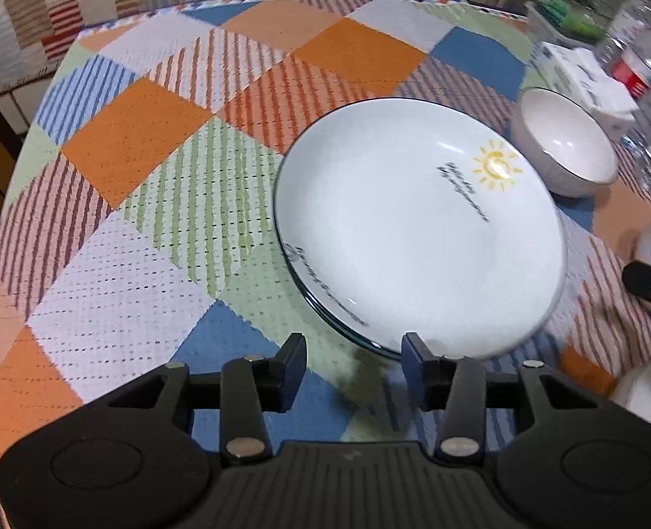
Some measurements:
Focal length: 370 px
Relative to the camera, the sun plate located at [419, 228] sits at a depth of 25 centimetres.
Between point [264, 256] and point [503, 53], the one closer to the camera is point [264, 256].
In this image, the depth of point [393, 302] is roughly 22 centimetres.
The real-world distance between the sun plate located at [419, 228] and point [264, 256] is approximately 11 centimetres.
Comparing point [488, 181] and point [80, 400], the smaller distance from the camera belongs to point [80, 400].
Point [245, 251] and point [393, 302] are 11 centimetres apart.
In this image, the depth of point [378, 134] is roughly 26 centimetres.
